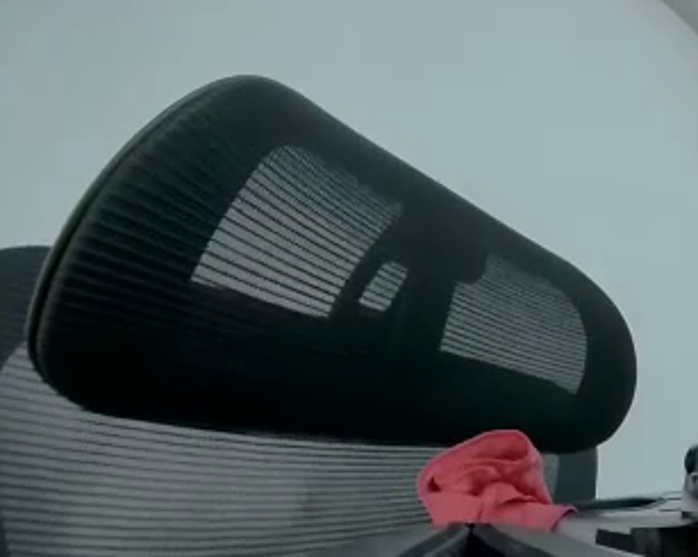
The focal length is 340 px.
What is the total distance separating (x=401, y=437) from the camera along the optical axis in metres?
0.197

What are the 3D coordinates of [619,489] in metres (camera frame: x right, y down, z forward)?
(0.528, 0.422, 0.455)

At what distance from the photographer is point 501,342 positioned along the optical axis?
0.705 ft

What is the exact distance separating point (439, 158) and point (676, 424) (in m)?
0.787

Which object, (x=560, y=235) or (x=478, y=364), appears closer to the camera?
(x=478, y=364)

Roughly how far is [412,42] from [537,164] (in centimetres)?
34.2

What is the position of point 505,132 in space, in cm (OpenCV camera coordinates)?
(27.7, -29.0, 60.2)

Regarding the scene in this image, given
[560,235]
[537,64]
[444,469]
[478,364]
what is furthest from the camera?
[537,64]

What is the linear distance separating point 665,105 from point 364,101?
2.824 feet

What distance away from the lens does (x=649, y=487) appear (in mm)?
456

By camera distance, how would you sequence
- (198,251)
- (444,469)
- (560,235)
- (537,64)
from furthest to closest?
(537,64) → (560,235) → (444,469) → (198,251)

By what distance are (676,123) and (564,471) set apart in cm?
105.0

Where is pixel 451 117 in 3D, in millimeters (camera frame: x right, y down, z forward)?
(168, -300, 599)

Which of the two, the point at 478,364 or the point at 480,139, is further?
the point at 480,139

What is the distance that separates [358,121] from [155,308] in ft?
1.765

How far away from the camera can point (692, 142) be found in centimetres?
67.5

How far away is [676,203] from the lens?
61.7 cm

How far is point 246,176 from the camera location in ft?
0.467

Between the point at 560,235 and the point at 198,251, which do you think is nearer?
the point at 198,251

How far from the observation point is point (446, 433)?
205 millimetres

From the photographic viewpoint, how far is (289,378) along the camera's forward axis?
0.168m

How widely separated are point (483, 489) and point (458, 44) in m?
0.786

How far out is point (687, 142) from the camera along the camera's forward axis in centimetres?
67.2
